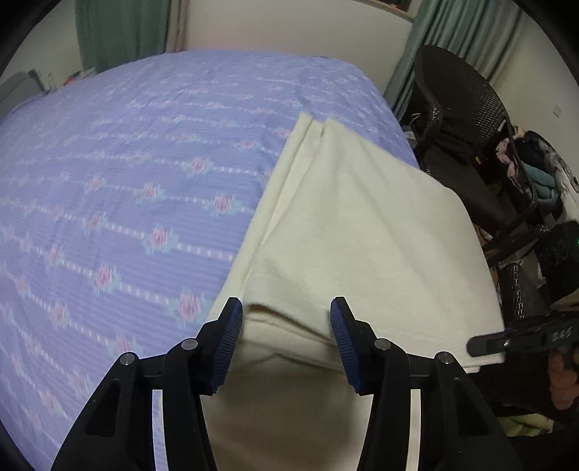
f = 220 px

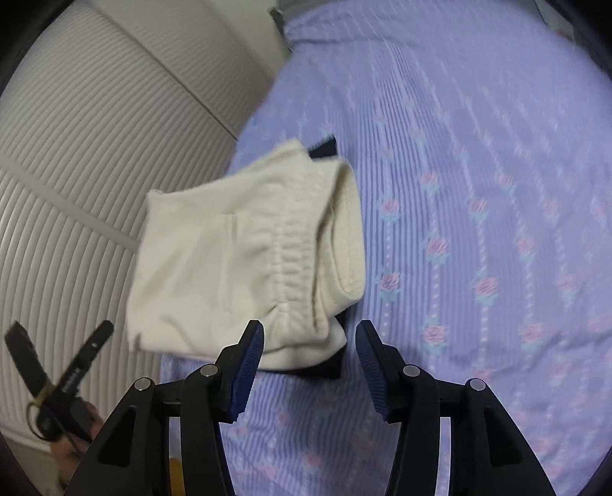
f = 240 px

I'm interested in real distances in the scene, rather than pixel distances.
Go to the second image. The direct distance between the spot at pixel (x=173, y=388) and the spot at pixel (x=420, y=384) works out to eighty-five millimetres.
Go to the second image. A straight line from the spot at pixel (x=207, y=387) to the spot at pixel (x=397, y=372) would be sixty-five millimetres long.
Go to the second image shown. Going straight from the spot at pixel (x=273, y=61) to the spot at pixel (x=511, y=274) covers two thousand two hundred fifty-four millimetres.
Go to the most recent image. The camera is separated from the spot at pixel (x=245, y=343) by ninety-three millimetres.
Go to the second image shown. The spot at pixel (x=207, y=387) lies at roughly sixty-five millimetres from the camera.
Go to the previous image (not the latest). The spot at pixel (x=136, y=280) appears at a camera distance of one hundred sixty millimetres.
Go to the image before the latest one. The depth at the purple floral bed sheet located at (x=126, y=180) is two hundred eight millimetres.
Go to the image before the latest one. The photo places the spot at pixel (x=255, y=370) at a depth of one hundred forty-seven millimetres.
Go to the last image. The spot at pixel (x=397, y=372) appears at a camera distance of seventy-two millimetres.
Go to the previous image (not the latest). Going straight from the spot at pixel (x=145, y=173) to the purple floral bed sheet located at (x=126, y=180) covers twenty-five millimetres.
